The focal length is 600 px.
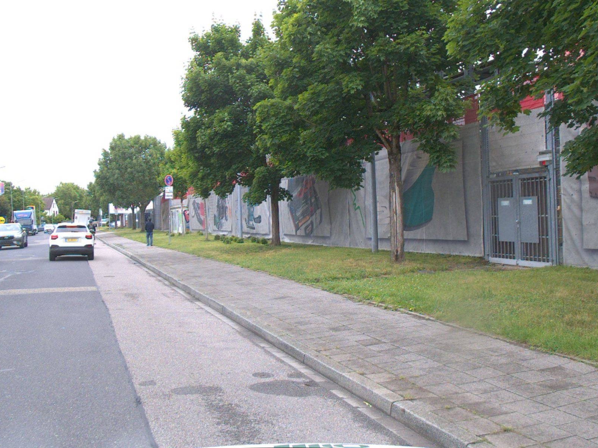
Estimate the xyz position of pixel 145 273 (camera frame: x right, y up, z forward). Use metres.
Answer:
(-4.99, -1.53, 19.50)

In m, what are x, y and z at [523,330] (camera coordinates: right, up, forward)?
(2.57, -1.16, 6.95)

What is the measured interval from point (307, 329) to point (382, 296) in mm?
2272

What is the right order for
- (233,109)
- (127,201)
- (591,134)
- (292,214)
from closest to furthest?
(591,134) → (233,109) → (292,214) → (127,201)

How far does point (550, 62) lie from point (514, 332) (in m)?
3.43

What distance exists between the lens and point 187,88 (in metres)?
23.6

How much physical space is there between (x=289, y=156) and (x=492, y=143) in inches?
202

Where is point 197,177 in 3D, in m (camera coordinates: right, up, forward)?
(-4.09, 1.77, 24.21)

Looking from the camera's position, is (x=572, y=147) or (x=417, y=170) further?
(x=417, y=170)

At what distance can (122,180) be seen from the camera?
6248 centimetres

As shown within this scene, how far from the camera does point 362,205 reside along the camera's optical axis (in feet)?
72.1

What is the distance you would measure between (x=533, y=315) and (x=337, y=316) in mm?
2740

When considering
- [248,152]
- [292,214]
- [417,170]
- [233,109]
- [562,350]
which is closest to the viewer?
[562,350]

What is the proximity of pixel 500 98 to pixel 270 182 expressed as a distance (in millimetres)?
13563

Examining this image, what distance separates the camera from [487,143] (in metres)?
15.2

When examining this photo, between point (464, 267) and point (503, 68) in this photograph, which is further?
point (464, 267)

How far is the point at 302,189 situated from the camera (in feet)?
90.0

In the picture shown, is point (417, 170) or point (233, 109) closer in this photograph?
point (417, 170)

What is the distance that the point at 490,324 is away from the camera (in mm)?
7506

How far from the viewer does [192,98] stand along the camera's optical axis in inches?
916

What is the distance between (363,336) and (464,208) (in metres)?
9.55

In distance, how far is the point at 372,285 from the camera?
36.7ft

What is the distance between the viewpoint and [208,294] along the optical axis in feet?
40.5
